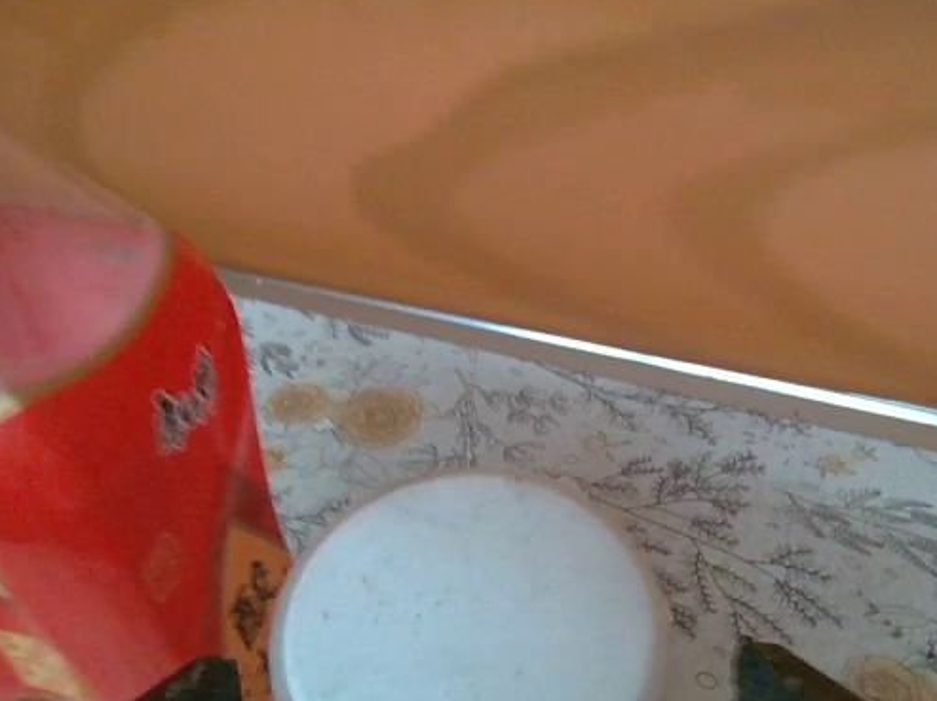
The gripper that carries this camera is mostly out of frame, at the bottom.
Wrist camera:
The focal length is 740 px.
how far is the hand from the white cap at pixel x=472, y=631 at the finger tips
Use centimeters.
The gap is 3.0 centimeters.
